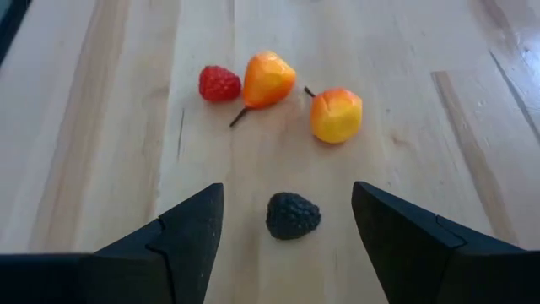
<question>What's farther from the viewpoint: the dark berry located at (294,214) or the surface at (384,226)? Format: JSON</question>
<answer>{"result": "dark berry located at (294,214)"}</answer>
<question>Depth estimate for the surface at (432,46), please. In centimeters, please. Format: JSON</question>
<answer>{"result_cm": 19.0}</answer>
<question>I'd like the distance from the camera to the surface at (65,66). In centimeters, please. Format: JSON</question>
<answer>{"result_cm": 21.0}</answer>
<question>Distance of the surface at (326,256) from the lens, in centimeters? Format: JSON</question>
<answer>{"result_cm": 13.8}</answer>
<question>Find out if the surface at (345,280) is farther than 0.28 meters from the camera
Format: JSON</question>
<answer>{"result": false}</answer>
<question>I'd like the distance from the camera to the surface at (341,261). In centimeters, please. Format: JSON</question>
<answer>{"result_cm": 13.7}</answer>
